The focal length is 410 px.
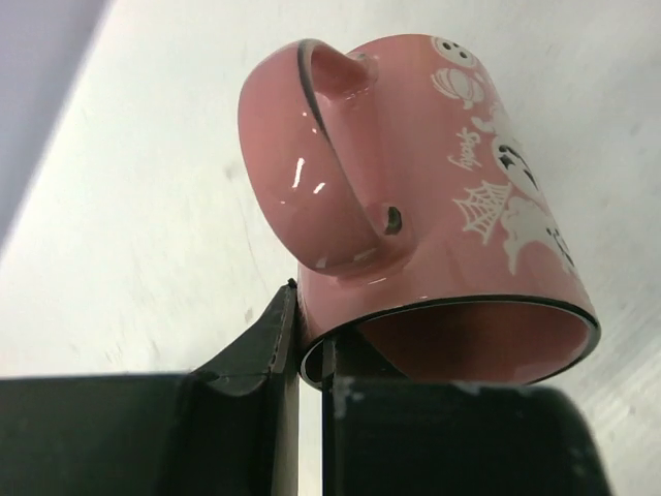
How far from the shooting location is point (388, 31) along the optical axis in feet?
0.963

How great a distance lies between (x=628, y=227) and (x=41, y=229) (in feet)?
1.919

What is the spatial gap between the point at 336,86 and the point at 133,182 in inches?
14.08

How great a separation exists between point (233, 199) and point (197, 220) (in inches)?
1.81

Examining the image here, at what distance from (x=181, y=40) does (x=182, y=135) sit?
0.302ft

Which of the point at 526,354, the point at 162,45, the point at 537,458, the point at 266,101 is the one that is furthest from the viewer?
the point at 162,45

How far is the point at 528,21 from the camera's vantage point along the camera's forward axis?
0.829 feet

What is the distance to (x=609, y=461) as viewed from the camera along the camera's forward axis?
23.4 cm

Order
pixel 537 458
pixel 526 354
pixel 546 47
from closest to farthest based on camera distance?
pixel 537 458 < pixel 526 354 < pixel 546 47

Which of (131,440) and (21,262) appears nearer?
(131,440)

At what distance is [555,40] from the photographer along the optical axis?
0.807ft

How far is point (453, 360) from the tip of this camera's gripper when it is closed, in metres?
0.056

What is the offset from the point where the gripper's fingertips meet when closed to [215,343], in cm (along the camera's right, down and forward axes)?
(-9.8, 6.6, 22.0)

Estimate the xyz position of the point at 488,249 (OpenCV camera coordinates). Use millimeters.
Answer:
(37, -1, 94)

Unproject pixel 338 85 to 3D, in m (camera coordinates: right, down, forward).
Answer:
(0.003, -0.051, 0.125)

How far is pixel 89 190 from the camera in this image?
0.450m

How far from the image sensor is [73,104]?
0.463 metres

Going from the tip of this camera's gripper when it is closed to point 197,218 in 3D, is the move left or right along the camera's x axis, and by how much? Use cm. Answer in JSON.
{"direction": "left", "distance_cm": 11.6}

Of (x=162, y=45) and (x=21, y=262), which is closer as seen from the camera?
(x=162, y=45)

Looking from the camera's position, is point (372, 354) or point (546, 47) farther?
point (546, 47)

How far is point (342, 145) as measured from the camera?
0.120 meters

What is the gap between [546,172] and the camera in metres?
0.248

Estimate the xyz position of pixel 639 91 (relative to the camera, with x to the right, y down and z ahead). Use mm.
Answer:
(176, -91, 227)

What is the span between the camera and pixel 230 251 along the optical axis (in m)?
0.361

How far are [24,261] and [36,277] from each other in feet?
0.111

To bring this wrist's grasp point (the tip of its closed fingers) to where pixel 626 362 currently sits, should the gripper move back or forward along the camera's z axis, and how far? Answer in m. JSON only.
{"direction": "forward", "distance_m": 0.081}

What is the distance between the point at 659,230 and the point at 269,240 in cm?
26.3
